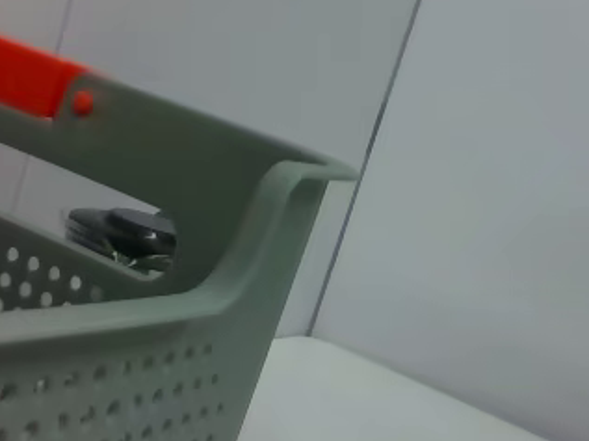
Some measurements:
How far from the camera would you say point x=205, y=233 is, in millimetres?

Somewhere near 385 mm.

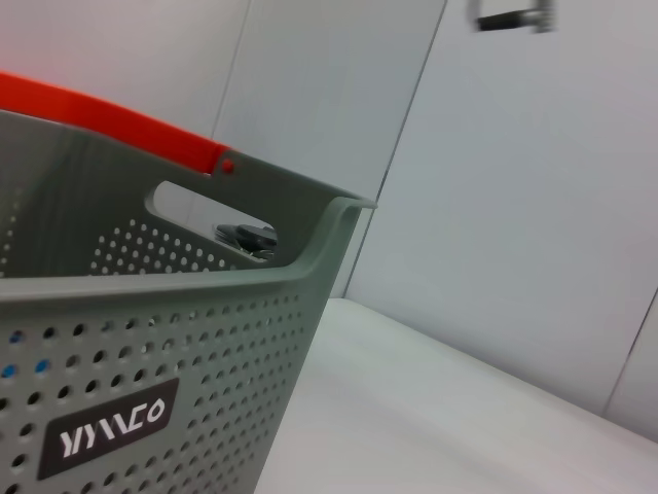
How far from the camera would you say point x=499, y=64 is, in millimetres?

Somewhere near 862 mm.

